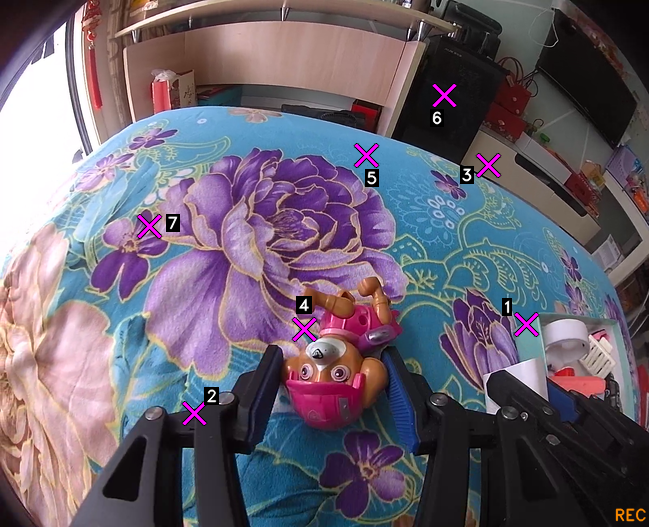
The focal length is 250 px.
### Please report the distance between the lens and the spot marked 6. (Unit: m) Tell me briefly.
0.764 m.

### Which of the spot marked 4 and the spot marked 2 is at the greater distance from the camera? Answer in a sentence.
The spot marked 4 is the more distant one.

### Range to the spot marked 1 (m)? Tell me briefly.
0.152 m, roughly.

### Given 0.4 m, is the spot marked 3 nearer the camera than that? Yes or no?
No

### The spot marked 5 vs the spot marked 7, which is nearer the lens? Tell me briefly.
The spot marked 7.

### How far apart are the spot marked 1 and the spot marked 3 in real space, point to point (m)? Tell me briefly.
Estimated: 1.264 m.

